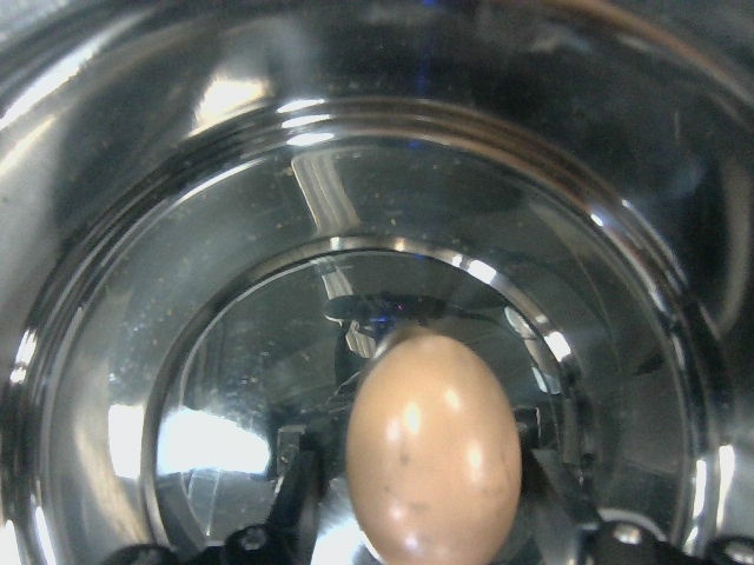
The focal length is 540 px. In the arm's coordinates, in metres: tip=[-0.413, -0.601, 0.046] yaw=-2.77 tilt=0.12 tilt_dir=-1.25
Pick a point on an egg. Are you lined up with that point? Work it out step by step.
Egg: at (435, 453)
Spot straight below the gripper: (422, 479)
Gap right in the picture ≈ 0.002 m
Gap up in the picture ≈ 0.015 m
Picture right, in the arm's axes = (cos(yaw), sin(yaw)) = (cos(-2.77), sin(-2.77)) = (-0.932, -0.363)
Picture up, in the arm's axes = (-sin(yaw), cos(yaw)) = (0.363, -0.932)
Move = gap right × picture right + gap up × picture up = 0.002 × (-0.932, -0.363) + 0.015 × (0.363, -0.932) = (0.004, -0.015) m
Target = tip + move = (-0.413, -0.601) + (0.004, -0.015) = (-0.409, -0.616) m
Distance to move = √(0.004² + (-0.015)²) = 0.016 m
Lined up (within 0.02 m)? 0.016 < 0.02, so yes
